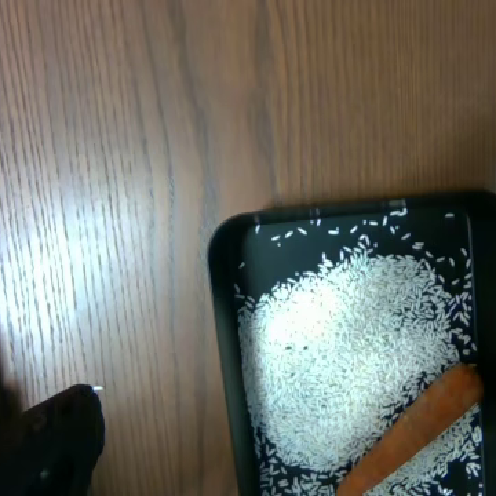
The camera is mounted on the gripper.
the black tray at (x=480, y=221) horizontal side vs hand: Right.
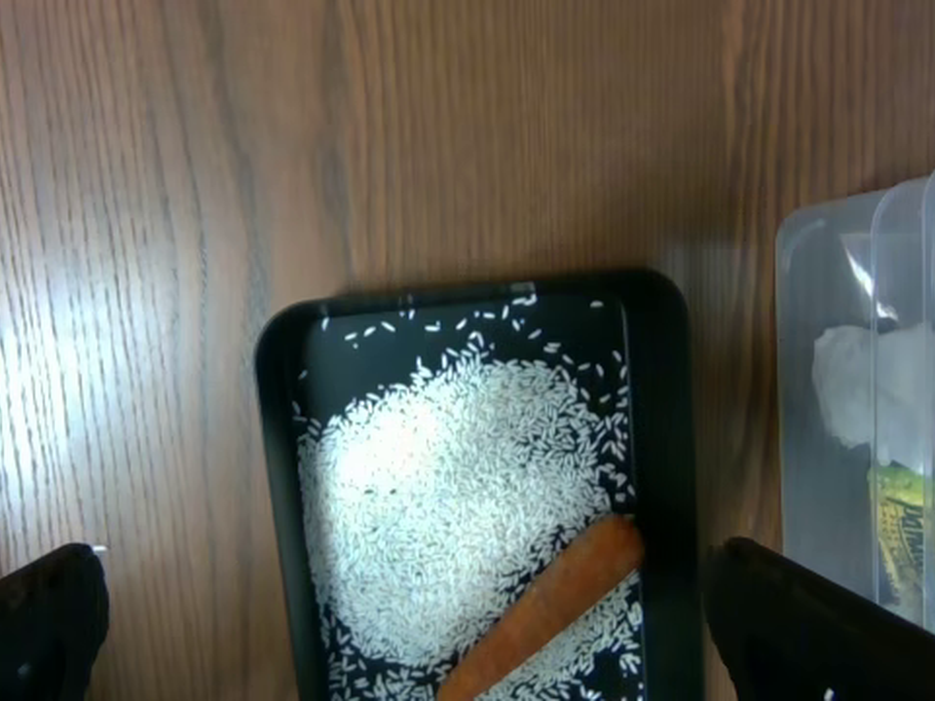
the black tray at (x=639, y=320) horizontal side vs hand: Right.
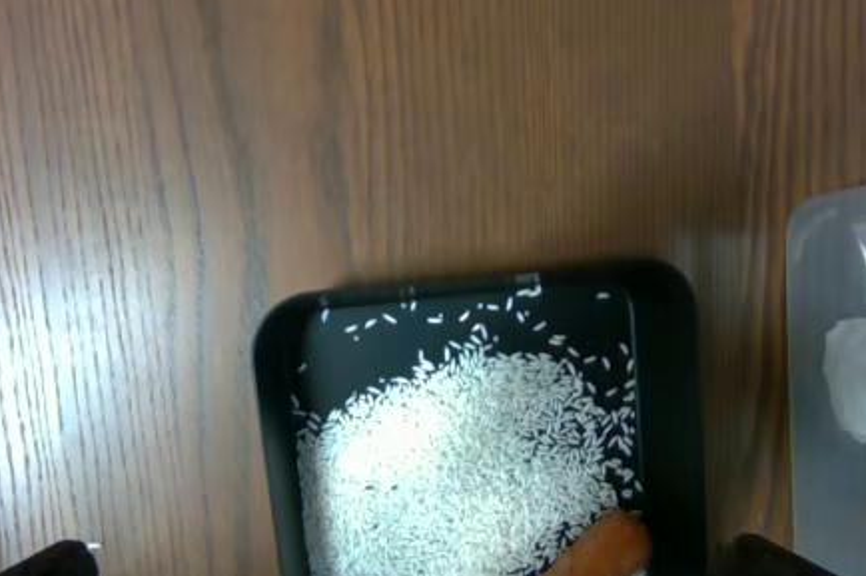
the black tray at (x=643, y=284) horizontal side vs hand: Right.
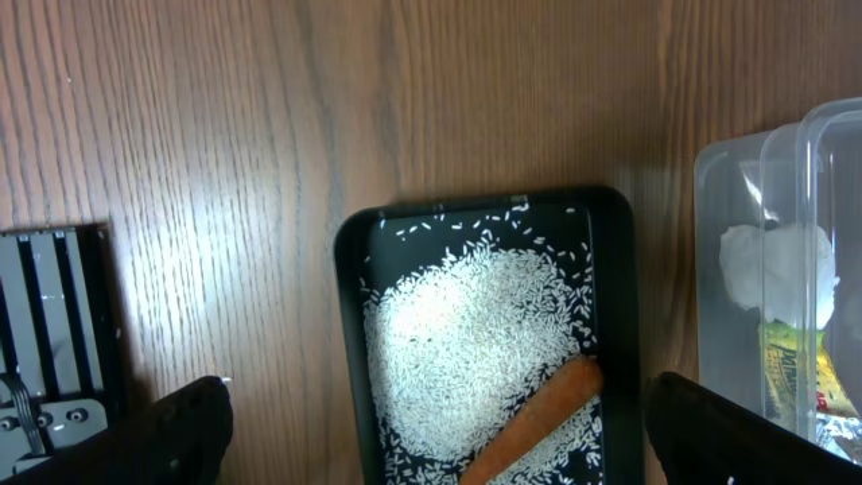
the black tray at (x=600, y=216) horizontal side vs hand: Right.
